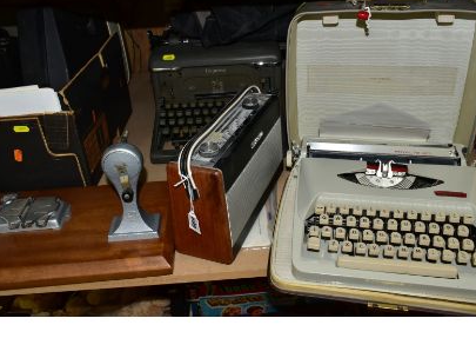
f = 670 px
* **max dimension of the metal object @ [126, 190]:** 15.0 cm
* **the typewriter in carrying case @ [388, 158] depth (from camera):** 114.7 cm
* **the hard typewriter case @ [382, 81] depth estimate:** 116.6 cm
